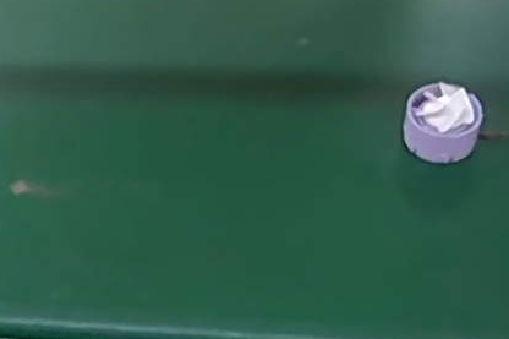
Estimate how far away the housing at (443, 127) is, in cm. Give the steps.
Edges: (442, 81), (442, 164)
Actual span ≈ 5.4 cm
Apparent span = 164 − 81 = 83 px
Focal length ≈ 840 px
Distance = focal length × actual span ÷ apparent span = 840 × 5.4 ÷ 83 = 54.7 cm
